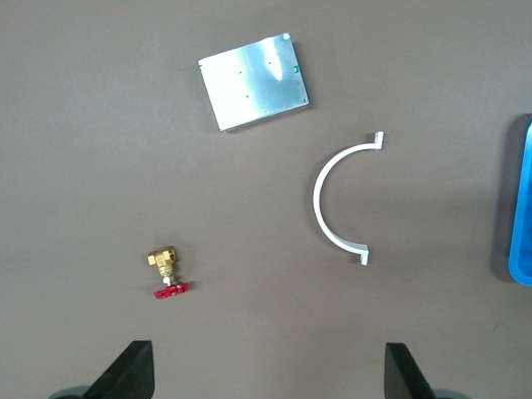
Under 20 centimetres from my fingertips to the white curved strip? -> No.
